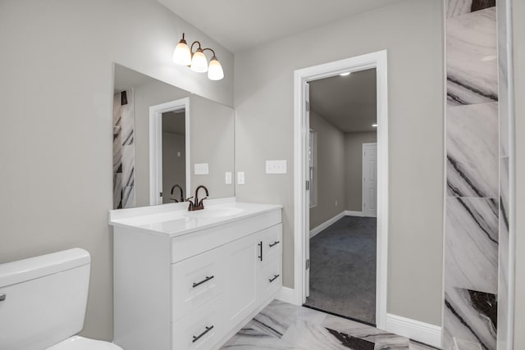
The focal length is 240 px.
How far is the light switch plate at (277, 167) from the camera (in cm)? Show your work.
Edges: (265, 167), (287, 166)
Actual size ≈ 20.6 cm
Apparent size = √((287 − 265)² + (167 − 166)²) = 22 px
Depth = focal length × actual size / apparent size = 240 × 20.6 / 22 = 224.7 cm
